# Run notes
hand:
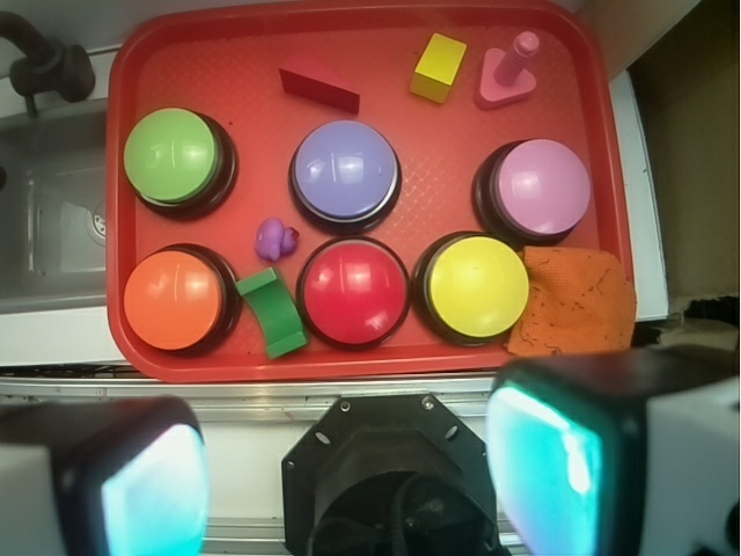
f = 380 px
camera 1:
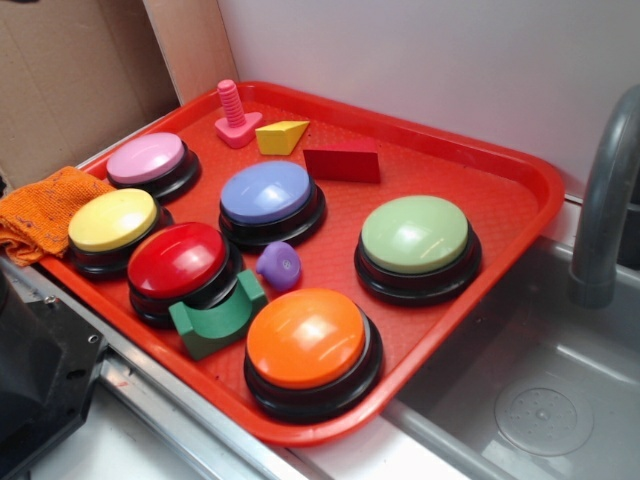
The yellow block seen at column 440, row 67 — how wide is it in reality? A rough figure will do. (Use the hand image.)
~0.03 m
